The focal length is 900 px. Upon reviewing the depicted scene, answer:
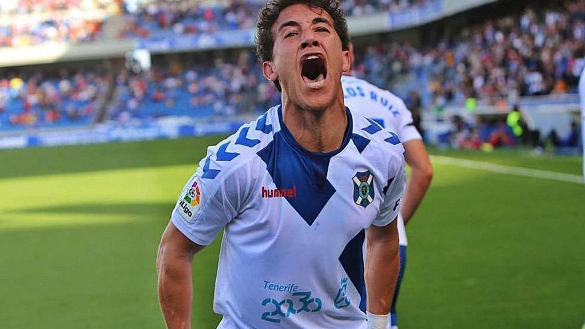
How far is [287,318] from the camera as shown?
124 inches

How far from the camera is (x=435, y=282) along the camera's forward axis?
9.09 meters

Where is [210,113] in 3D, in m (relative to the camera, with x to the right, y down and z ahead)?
(-4.62, -2.88, 50.66)

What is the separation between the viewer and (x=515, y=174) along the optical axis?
60.4ft

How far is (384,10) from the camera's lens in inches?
1924

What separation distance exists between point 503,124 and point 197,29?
103 feet

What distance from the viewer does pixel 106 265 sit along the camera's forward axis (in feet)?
35.1

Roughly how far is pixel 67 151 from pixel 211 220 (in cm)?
3521

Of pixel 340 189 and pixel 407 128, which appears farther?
pixel 407 128

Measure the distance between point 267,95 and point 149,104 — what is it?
808 cm

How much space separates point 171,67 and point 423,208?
4400 centimetres

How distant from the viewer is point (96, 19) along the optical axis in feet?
189

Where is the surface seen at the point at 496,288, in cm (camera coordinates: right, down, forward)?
(196, 119, 865)

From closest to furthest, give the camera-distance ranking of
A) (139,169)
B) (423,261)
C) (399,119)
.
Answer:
(399,119) < (423,261) < (139,169)

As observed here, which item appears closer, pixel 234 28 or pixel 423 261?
pixel 423 261

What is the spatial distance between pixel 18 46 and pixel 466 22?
27.9 metres

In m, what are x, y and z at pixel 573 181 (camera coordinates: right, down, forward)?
(5.15, 0.30, 16.48)

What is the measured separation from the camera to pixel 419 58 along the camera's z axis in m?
44.2

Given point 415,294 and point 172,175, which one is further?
point 172,175

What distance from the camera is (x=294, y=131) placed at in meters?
3.10

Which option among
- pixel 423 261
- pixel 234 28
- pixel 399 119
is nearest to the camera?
pixel 399 119

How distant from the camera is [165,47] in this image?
5419cm

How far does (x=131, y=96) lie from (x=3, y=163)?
72.3ft
